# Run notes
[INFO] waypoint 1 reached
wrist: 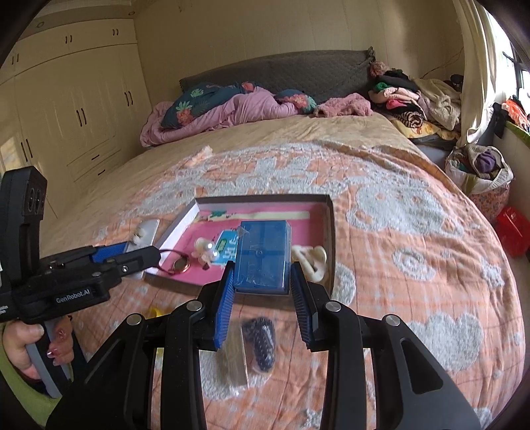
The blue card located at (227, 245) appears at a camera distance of 355 millimetres.
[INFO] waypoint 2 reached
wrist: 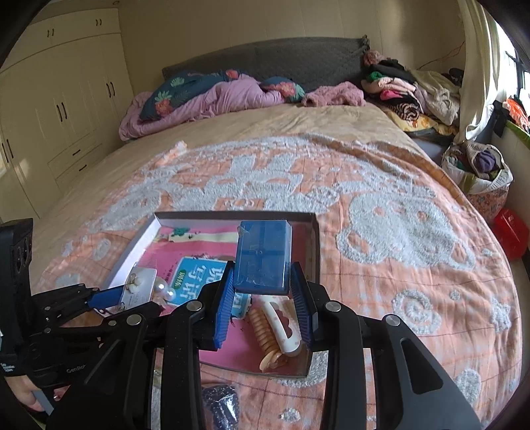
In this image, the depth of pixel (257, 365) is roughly 173 millimetres.
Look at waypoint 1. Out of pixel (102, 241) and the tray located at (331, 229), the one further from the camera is pixel (102, 241).
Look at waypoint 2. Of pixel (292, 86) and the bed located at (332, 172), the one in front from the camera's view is the bed located at (332, 172).
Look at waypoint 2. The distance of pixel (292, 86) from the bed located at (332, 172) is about 1087 millimetres.
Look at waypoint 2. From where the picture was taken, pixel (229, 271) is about 104 millimetres away.
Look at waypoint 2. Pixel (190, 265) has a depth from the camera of 288 millimetres.
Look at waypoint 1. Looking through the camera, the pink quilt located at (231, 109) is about 1377 millimetres away.
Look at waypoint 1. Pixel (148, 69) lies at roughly 1970 millimetres from the camera.
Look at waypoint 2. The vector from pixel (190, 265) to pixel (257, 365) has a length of 176 millimetres.
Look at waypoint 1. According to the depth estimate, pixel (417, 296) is 201 millimetres from the camera.
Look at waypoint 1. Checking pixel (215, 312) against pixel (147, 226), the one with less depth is pixel (215, 312).
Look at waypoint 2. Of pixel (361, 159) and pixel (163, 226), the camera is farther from pixel (361, 159).
